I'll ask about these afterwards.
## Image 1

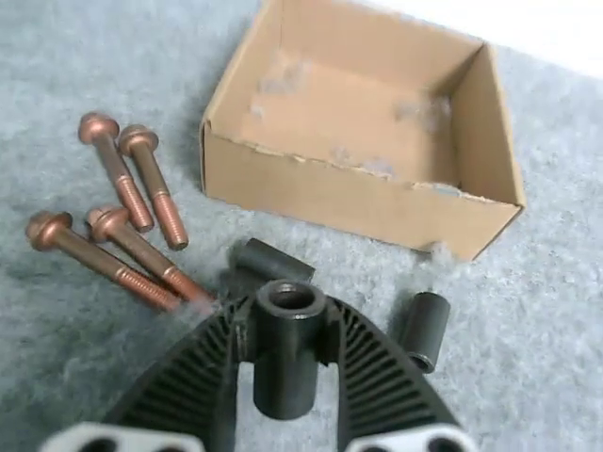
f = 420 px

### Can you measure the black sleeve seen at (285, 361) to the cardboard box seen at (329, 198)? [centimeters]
10.7 cm.

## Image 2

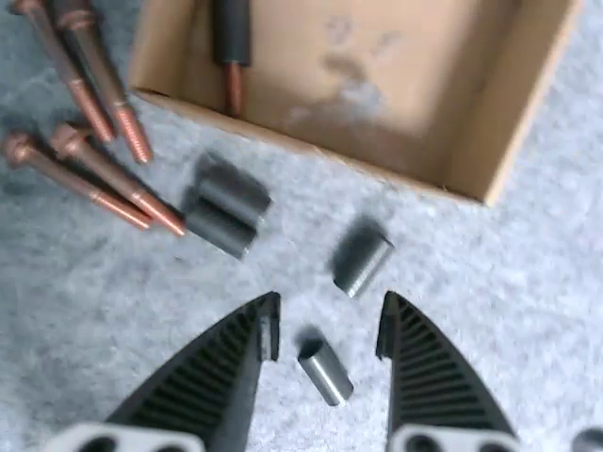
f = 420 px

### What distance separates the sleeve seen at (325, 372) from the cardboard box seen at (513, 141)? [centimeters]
14.5 cm.

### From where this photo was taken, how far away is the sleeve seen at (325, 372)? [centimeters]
22.7 cm.

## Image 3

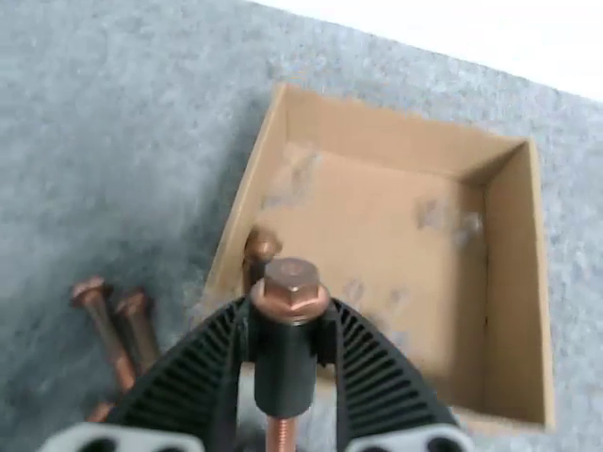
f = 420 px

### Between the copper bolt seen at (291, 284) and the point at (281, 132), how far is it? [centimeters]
17.1 cm.

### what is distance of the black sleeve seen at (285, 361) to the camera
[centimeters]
11.2 cm.

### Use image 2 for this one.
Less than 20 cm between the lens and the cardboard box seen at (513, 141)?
Yes.

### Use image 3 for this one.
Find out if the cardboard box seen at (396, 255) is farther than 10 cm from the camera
Yes.

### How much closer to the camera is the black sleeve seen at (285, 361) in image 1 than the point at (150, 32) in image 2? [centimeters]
4.1 cm.

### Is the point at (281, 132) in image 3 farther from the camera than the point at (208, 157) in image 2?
Yes.

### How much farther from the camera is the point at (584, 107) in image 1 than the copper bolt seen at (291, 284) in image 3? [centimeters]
26.6 cm.

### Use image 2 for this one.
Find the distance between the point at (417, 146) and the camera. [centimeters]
21.4 cm.

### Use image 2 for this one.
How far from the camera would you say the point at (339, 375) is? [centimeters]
23.1 cm.

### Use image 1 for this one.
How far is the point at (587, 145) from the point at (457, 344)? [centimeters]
23.2 cm.

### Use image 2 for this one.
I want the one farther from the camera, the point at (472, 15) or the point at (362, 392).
The point at (362, 392).

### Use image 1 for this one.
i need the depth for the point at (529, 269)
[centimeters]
24.1 cm.

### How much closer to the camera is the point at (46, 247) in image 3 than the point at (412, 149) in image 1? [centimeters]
4.5 cm.

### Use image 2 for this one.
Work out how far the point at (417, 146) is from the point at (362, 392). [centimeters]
14.2 cm.

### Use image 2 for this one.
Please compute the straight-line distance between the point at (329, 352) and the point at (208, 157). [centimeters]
12.1 cm.

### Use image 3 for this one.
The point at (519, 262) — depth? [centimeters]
22.1 cm.

